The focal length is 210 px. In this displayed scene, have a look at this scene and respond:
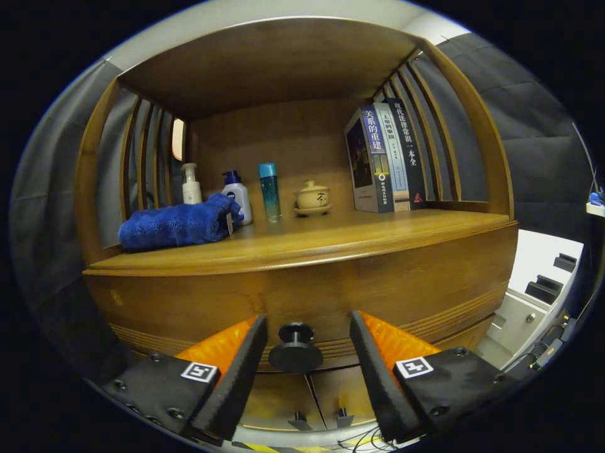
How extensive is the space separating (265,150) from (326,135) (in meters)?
0.17

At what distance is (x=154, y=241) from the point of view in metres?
0.23

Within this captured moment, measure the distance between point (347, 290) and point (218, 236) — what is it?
0.18 meters

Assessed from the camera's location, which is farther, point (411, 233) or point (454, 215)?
point (454, 215)

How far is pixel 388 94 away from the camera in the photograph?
366 mm

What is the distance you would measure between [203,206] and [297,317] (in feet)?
0.64

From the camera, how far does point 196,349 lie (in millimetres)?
81

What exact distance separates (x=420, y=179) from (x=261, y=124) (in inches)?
16.77

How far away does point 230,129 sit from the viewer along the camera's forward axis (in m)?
0.49

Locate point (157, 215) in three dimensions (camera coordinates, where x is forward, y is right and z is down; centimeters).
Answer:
(23.2, -19.9, -2.0)

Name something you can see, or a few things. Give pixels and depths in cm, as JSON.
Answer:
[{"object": "pump bottle", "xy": [190, 185], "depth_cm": 42.6}, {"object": "countertop", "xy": [339, 243], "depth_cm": 16.6}, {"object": "slim teal bottle", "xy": [270, 190], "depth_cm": 44.3}, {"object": "folded blue towel", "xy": [179, 223], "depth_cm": 22.7}, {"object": "small lidded tea bowl", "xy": [312, 197], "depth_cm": 43.4}, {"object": "dark round knob", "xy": [295, 352], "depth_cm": 12.1}]

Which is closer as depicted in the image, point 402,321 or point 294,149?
point 402,321

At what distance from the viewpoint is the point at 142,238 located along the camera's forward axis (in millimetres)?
220

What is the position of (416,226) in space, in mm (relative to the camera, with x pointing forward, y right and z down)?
(190, 118, -1)

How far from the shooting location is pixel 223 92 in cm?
36.9

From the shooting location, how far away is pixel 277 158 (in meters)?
0.51

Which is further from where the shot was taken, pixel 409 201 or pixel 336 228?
pixel 409 201

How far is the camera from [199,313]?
0.519 ft
